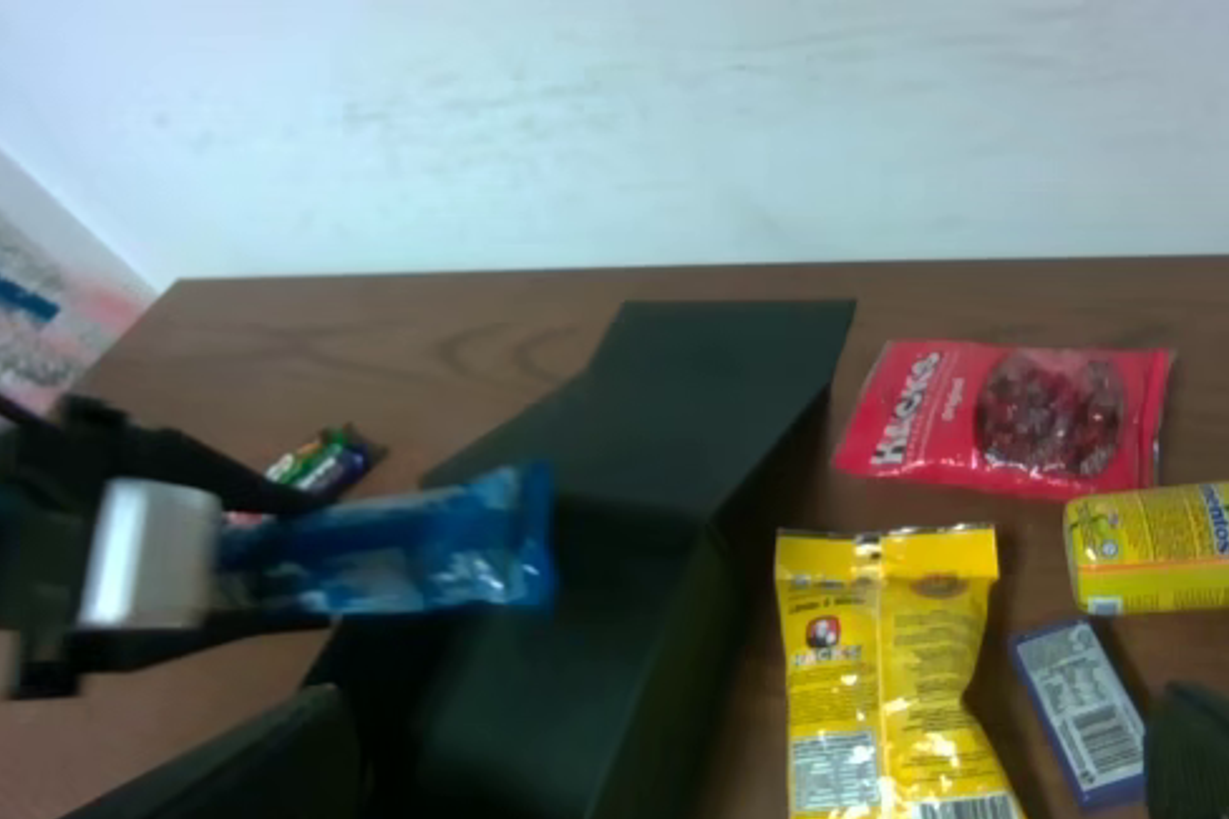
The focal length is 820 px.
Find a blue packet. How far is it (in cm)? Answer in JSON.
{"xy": [439, 550], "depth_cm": 31.6}
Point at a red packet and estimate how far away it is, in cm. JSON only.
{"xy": [1016, 419], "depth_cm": 44.4}
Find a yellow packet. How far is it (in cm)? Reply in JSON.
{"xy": [905, 807], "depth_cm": 34.3}
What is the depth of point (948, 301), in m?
0.560
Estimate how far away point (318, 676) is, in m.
0.429
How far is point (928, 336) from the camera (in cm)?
54.5
